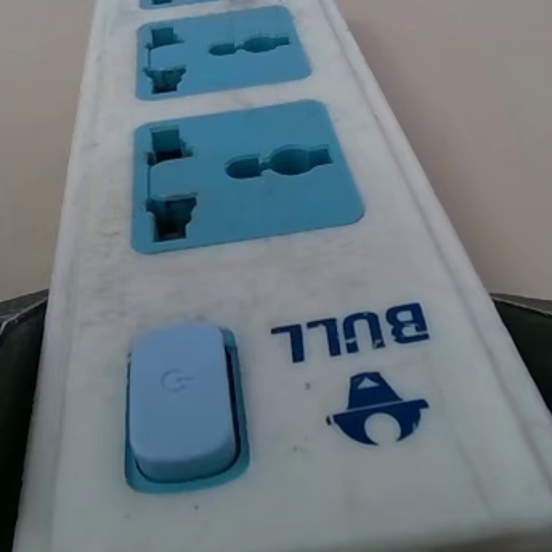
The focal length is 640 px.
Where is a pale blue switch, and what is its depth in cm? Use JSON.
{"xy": [182, 429], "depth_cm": 6.4}
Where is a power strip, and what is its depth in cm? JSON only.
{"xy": [289, 393], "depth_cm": 6.9}
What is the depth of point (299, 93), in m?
0.108
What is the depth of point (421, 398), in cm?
6.7
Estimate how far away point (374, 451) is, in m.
0.064
